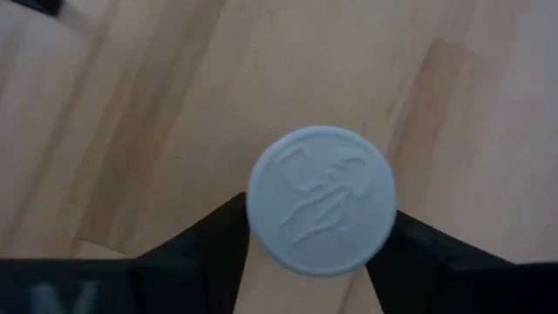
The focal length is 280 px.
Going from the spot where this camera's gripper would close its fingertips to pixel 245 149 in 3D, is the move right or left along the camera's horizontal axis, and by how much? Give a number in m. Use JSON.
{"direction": "left", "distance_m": 0.028}

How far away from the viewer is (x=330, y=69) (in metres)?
0.149

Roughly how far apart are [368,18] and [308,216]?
0.416 ft

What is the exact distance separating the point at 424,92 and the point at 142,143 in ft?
0.496

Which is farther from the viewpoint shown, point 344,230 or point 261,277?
point 261,277

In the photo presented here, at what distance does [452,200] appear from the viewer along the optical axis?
6.05 inches

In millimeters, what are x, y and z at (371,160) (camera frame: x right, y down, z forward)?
(24, 0, 74)

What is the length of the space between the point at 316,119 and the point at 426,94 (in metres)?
0.063

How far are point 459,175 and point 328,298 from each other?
0.098 metres

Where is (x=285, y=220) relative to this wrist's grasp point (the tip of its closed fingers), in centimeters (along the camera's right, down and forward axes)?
(-0.9, -0.4, -3.7)

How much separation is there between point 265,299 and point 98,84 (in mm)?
138

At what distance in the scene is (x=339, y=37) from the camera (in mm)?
150

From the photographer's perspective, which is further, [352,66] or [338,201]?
[352,66]

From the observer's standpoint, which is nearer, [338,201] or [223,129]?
[338,201]

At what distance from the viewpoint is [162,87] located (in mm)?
143

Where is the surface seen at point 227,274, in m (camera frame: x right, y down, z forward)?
(-0.014, 0.030, 0.073)

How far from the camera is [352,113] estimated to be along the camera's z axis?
15.0 centimetres

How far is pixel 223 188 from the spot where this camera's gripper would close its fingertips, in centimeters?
5.3

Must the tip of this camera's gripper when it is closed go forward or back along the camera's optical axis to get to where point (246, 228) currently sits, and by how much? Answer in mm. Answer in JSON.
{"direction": "back", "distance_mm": 17}

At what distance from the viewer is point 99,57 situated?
0.140 m

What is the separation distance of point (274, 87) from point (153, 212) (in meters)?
0.088

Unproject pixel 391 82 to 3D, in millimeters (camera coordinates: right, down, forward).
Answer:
(59, -42, 152)

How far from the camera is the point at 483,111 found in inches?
6.13

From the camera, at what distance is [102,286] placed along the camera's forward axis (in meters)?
0.033

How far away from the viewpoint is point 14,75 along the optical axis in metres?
0.137
